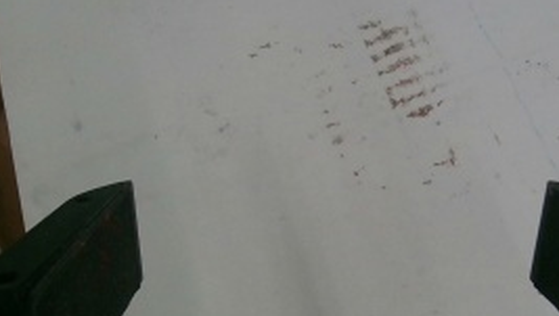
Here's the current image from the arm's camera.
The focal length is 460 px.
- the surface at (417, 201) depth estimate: 10.3 inches.
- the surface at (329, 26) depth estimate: 11.7 inches.
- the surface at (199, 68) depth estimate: 11.4 inches.
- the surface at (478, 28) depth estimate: 11.7 inches.
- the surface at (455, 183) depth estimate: 10.4 inches.
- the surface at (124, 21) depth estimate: 11.9 inches.
